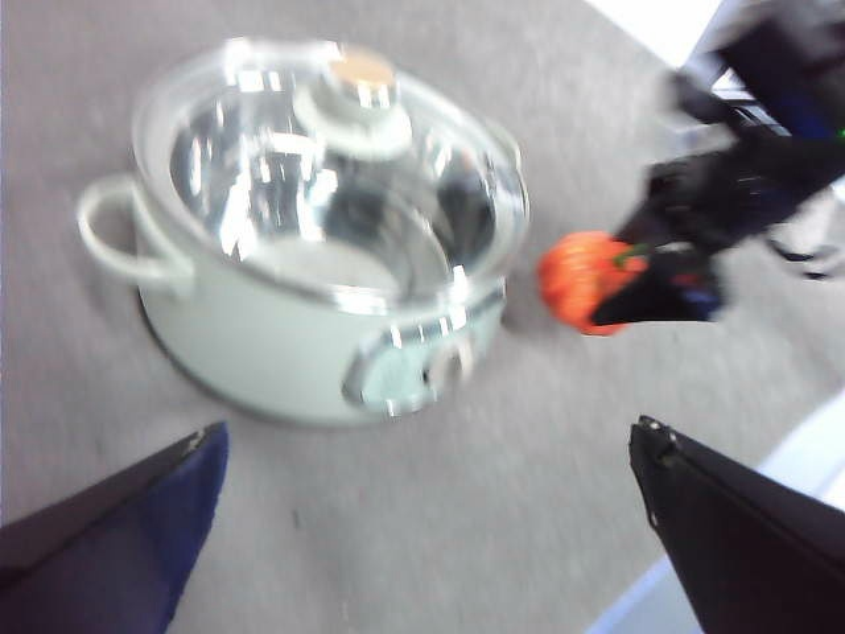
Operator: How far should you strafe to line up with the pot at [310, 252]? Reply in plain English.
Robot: The TCP must translate sideways to align with the pot at [310, 252], by 10.2cm left.
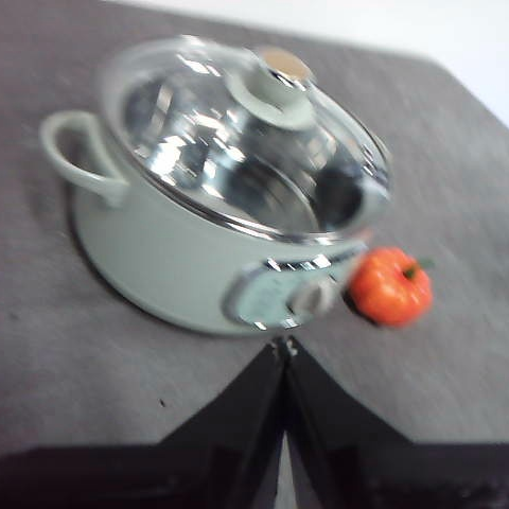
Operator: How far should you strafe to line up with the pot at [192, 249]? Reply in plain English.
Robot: The TCP must translate sideways to align with the pot at [192, 249], by 5.9cm left.
